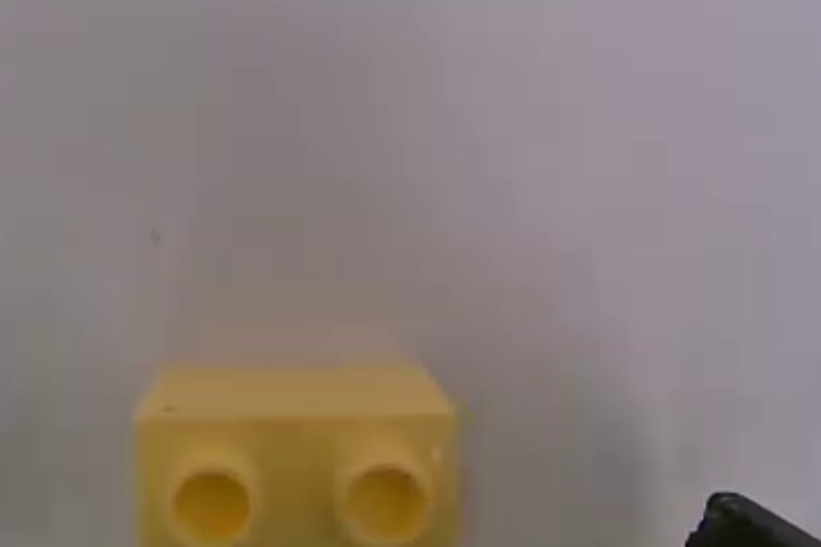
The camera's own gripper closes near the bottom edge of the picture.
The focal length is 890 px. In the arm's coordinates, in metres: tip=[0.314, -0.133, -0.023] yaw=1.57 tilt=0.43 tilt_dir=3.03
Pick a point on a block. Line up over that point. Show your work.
Block: at (297, 489)
Where the gripper would land: (293, 541)
Offset right in the image: about 0.000 m
Offset up in the image: about 0.008 m
Image right, in the arm's axes = (cos(yaw), sin(yaw)) = (cos(1.57), sin(1.57)) = (0.001, 1.000)
Image up, in the arm's axes = (-sin(yaw), cos(yaw)) = (-1.000, 0.001)
Move = offset right * image right + offset up * image up = 0.000 * (0.001, 1.000) + 0.008 * (-1.000, 0.001) = (-0.008, 0.000) m
Target = tip + move = (0.314, -0.133) + (-0.008, 0.000) = (0.306, -0.133) m
Length of the move = sqrt((-0.008)^2 + 0.000^2) = 0.008 m
Lined up already (within 0.02 m)? 0.008 < 0.02, so yes
